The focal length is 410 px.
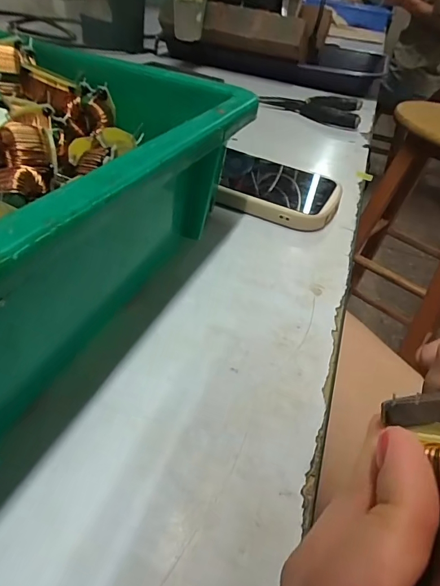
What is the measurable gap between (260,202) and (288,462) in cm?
18.0

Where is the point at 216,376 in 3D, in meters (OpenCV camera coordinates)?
(-0.001, 0.035, 0.172)

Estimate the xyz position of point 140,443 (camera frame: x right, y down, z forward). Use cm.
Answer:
(-2.8, 5.3, 14.4)

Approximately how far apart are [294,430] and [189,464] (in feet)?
0.141

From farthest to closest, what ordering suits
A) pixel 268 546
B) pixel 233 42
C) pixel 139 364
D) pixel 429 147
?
1. pixel 429 147
2. pixel 233 42
3. pixel 139 364
4. pixel 268 546

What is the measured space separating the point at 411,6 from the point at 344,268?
2.172 metres

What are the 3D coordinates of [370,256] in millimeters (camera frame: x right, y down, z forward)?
(393, -97, 1074)

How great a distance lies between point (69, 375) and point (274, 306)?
0.104 meters

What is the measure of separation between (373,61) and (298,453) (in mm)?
860

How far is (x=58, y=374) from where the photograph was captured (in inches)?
6.46

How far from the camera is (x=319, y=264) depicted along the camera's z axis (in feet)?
0.819

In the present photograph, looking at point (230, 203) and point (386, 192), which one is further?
point (386, 192)

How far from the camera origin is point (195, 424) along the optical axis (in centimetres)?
15.3

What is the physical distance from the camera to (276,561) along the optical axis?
0.121m

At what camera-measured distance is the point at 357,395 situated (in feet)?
1.032

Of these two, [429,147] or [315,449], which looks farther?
[429,147]

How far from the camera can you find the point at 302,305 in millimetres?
215

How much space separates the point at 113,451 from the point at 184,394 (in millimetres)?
35

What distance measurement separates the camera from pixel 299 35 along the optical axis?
0.554 m

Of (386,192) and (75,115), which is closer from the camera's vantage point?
(75,115)

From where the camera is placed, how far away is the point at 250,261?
0.240m

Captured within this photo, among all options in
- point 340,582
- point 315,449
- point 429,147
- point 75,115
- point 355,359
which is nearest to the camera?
point 340,582

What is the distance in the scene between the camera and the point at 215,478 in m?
0.138
